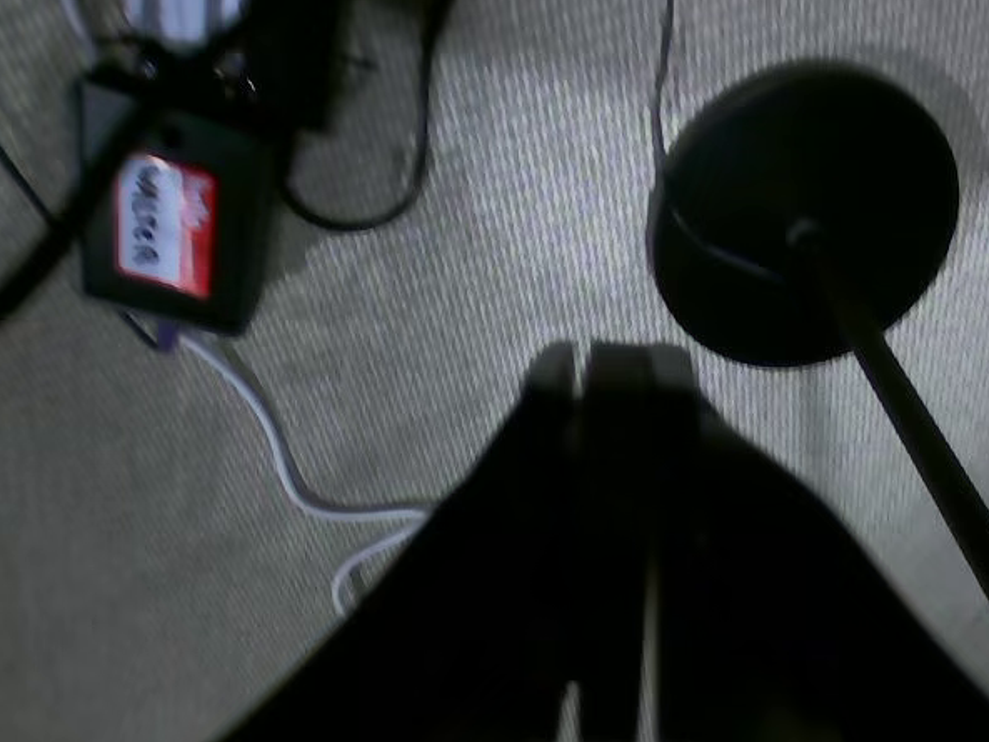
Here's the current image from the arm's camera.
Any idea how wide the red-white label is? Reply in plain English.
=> 5.2 centimetres wide.
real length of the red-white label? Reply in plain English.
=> I'd put the red-white label at 7.3 centimetres.
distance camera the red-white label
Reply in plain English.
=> It's about 51.9 centimetres away.
